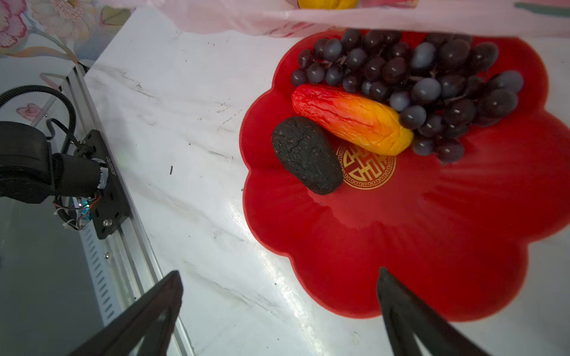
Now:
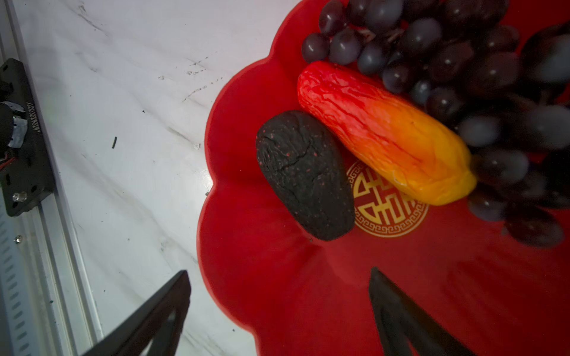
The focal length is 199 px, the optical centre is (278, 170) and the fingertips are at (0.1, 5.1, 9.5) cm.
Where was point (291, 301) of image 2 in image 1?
[312, 241]
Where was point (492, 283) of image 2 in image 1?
[446, 200]
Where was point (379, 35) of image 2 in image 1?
[334, 62]
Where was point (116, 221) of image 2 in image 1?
[178, 225]
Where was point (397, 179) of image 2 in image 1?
[363, 142]
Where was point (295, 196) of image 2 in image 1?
[301, 165]
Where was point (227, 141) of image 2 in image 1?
[254, 145]
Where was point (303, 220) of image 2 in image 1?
[309, 181]
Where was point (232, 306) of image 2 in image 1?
[273, 244]
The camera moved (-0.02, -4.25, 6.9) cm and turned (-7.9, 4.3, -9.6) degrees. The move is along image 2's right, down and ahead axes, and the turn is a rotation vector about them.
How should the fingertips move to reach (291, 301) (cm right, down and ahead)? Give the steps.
Match in image 1: (312, 241)
Lens distortion: small
Without the rotation = (312, 241) rotated by (7.9, -4.3, 9.6) degrees = (286, 214)
Parallax in y = 214 - 301 = -87 px
Pixels from centre = 214 - 170 = 44 px
Depth = (focal length * move down - pixels from centre * move ahead) / parallax = (199 * (-4.25) - 44 * 6.9) / (-87) = (-845.75 - 303.6) / (-87) = -1149.35 / (-87) = 13.2 cm
Right of the camera: about 0.9 cm
Down from the camera: about 8.1 cm
Offset = (right, down, depth) - fingertips = (0.9, 8.1, 13.2) - (0.1, 5.1, 9.5) = (0.8, 3.0, 3.7) cm
Would the fingertips close on that exact spot? no
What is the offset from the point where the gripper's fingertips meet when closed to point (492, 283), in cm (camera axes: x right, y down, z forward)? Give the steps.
Match in image 1: (446, 200)
Lens distortion: small
Without the rotation = (446, 200) rotated by (7.9, -4.3, 9.6) degrees = (415, 196)
Parallax in y = 196 - 283 = -87 px
Pixels from centre = 196 - 170 = 26 px
Depth = (focal length * move down - pixels from centre * move ahead) / parallax = (199 * (-4.25) - 26 * 6.9) / (-87) = (-845.75 - 179.4) / (-87) = -1025.15 / (-87) = 11.8 cm
Right of the camera: about 12.6 cm
Down from the camera: about 6.3 cm
Offset = (right, down, depth) - fingertips = (12.6, 6.3, 11.8) - (0.1, 5.1, 9.5) = (12.5, 1.2, 2.3) cm
Would the fingertips close on that exact spot? no
